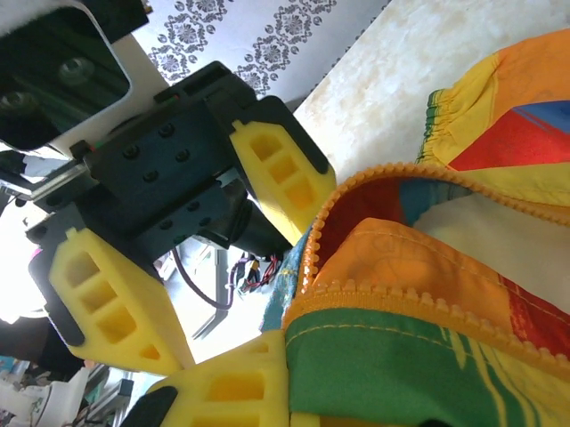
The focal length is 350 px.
**What's the depth of the orange zipper teeth near x=401, y=298 in this frame?
[A] 32 millimeters
[B] 70 millimeters**
B

**What's the depth to pixel x=254, y=359?
[A] 132 millimeters
[B] 237 millimeters
[C] 41 millimeters
[D] 74 millimeters**
D

**Depth check: is pixel x=380, y=135 in front of the green panel near x=427, y=374 from the camera's point of view?
[A] Yes
[B] No**
B

